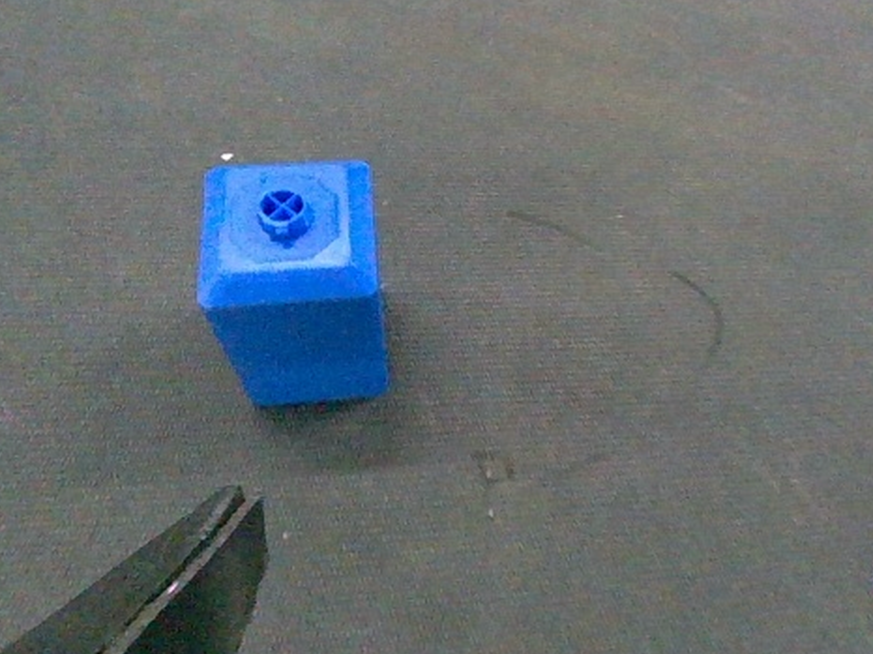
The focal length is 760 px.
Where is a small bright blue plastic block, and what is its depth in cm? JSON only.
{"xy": [289, 297], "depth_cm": 19.6}
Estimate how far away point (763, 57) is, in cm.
36.7
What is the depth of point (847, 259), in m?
0.31
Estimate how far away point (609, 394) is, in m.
0.26
